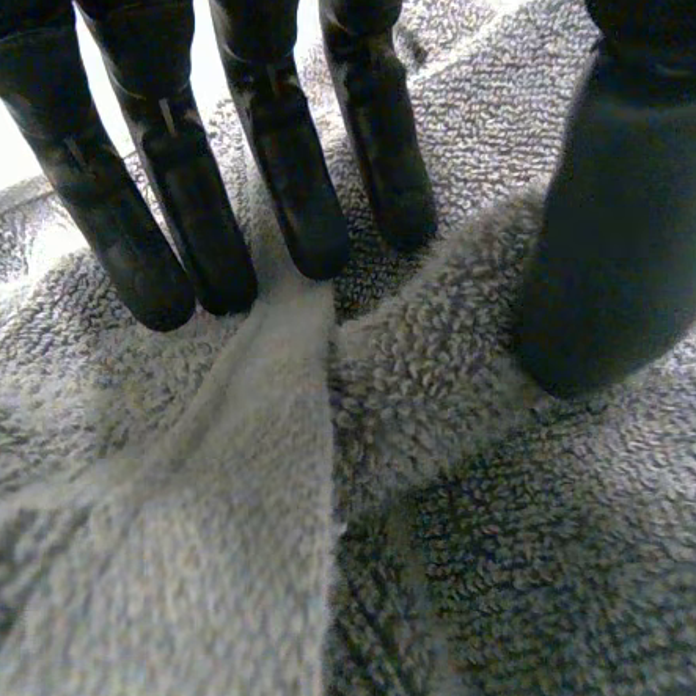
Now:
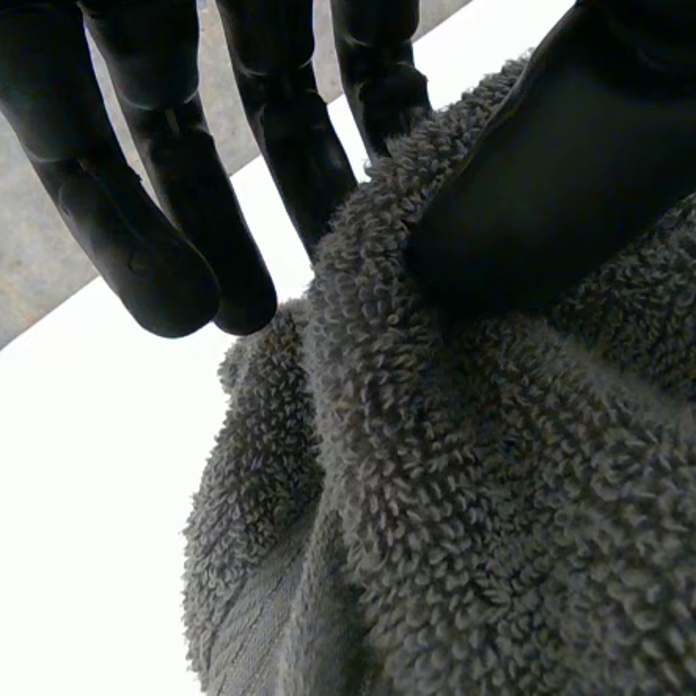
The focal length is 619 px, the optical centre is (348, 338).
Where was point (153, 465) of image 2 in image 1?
out of view
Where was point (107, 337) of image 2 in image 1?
out of view
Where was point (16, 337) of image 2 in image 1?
out of view
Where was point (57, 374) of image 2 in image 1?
out of view
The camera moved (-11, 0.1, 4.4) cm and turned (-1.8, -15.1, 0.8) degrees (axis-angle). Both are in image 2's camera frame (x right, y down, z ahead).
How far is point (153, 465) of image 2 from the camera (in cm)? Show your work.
Match in image 1: out of view, so can't triangulate
Estimated depth ≈ 31.7 cm
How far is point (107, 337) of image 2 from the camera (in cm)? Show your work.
Match in image 1: out of view, so can't triangulate
Estimated depth ≈ 48.5 cm
